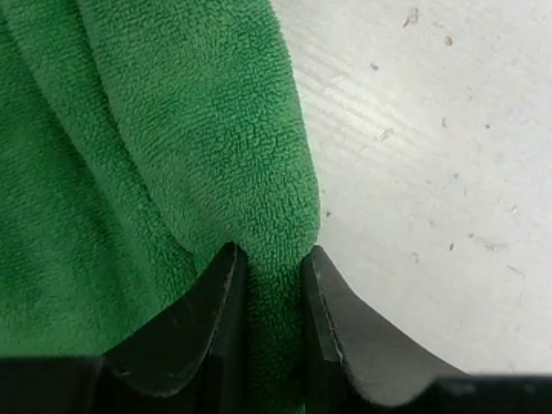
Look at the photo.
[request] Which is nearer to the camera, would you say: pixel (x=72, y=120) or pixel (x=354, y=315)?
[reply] pixel (x=354, y=315)
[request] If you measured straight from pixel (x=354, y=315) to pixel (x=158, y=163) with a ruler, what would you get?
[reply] approx. 6.5 centimeters
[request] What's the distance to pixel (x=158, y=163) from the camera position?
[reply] approx. 14.1 centimeters
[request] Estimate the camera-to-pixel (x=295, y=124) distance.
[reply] approx. 13.8 centimeters
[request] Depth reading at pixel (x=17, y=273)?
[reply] approx. 16.7 centimeters
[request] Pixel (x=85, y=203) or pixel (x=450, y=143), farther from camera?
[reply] pixel (x=450, y=143)
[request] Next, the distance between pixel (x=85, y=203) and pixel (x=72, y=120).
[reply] approx. 2.6 centimeters
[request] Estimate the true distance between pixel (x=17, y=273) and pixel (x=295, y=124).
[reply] approx. 8.9 centimeters
